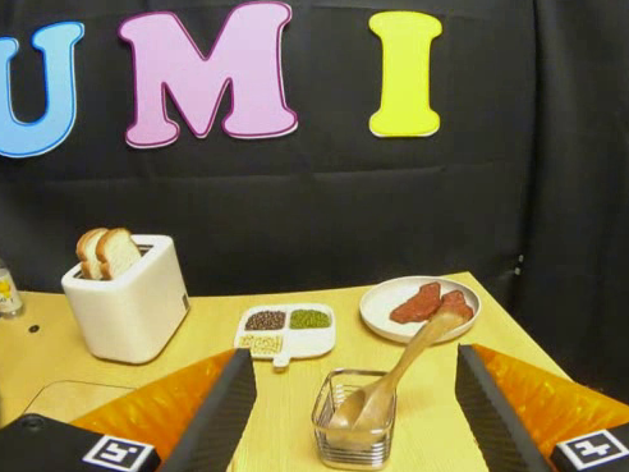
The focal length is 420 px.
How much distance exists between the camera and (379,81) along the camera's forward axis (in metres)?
0.812

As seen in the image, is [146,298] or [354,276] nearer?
[146,298]

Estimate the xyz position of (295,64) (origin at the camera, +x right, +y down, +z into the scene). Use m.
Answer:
(-0.044, -0.391, 0.765)

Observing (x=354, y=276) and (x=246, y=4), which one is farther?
(x=354, y=276)

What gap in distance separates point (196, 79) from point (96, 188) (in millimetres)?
337

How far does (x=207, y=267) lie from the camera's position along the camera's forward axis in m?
0.882

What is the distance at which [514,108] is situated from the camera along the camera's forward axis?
91.0 cm

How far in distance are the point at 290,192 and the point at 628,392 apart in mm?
961

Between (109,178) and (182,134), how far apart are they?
0.193 meters

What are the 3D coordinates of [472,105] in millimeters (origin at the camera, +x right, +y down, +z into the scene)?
(379, -348, 884)

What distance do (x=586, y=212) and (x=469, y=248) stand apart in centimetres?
31.8

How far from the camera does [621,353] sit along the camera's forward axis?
2.354 ft

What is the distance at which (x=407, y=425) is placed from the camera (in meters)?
0.438

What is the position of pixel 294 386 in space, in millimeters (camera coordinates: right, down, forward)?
(-31, 237, 530)

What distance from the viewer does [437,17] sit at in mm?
792

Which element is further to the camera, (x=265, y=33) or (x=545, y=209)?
(x=545, y=209)

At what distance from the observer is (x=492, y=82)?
87.6cm

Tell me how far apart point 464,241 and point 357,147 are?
398mm

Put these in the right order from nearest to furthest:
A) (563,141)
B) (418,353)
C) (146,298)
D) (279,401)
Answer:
(418,353) < (279,401) < (146,298) < (563,141)

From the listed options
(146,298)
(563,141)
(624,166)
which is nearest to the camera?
(146,298)

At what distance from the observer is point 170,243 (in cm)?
68.4

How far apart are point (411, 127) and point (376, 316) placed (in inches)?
19.06

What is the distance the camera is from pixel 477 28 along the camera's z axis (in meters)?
0.822
